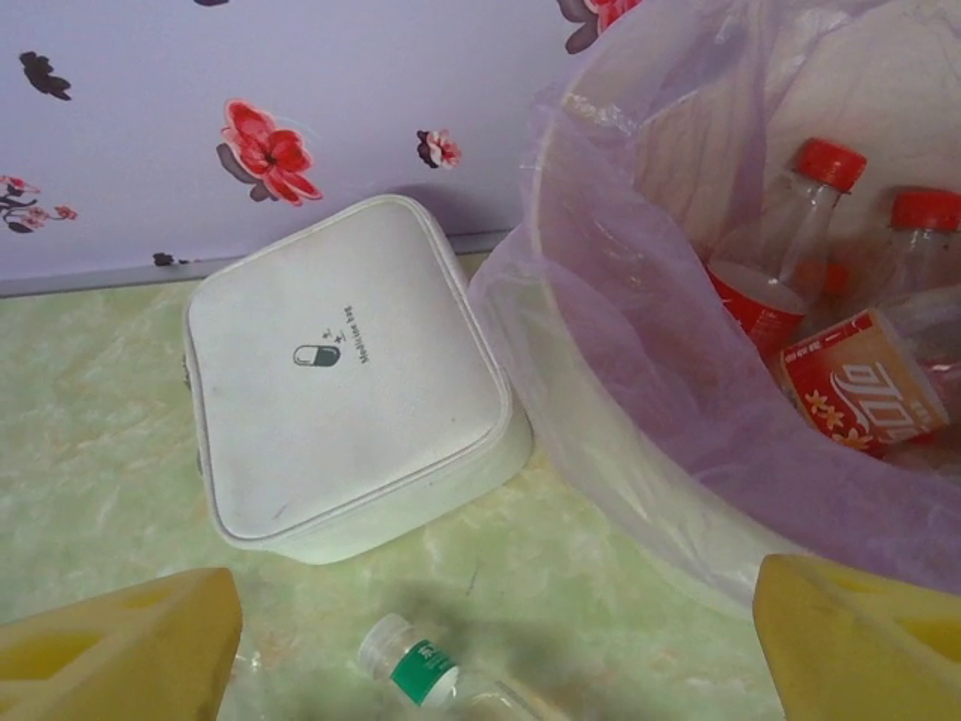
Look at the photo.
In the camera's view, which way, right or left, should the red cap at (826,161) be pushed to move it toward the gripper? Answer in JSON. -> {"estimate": "left"}
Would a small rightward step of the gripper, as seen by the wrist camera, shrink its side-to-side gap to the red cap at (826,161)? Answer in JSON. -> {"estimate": "yes"}
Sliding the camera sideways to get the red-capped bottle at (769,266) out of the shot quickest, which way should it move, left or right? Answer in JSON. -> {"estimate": "left"}
